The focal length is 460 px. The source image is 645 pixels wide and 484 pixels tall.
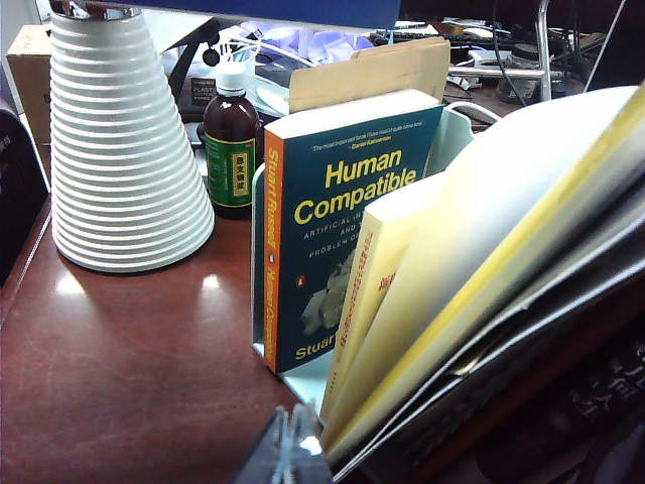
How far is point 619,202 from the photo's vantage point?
0.396 ft

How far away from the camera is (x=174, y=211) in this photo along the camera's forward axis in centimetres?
47.2

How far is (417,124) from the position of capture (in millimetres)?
325

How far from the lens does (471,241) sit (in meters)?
0.185

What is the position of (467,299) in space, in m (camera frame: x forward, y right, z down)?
(0.159, 0.048, 0.021)

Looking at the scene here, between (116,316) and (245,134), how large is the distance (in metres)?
0.228

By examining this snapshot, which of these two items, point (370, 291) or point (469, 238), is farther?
point (370, 291)

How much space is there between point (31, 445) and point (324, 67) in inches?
13.20

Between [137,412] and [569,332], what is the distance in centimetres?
31.4

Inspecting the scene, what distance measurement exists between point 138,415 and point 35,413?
0.076 meters

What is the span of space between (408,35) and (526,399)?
1.140 m

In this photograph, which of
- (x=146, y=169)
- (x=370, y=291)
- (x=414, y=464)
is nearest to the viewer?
(x=370, y=291)

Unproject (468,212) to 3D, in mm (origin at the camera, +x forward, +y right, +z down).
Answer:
(180, 55, -11)

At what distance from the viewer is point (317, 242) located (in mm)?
322

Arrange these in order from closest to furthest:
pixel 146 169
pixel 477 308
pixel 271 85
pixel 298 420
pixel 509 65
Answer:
pixel 298 420, pixel 477 308, pixel 146 169, pixel 271 85, pixel 509 65

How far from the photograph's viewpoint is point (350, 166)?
0.303 meters

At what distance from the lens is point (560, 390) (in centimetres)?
21.2

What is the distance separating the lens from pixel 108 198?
0.435m

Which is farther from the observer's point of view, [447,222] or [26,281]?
[26,281]

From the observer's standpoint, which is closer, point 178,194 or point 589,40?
point 178,194

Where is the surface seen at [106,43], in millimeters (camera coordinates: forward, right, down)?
(376, -181, -161)

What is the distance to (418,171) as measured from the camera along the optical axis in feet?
1.169

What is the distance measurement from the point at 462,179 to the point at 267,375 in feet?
0.922
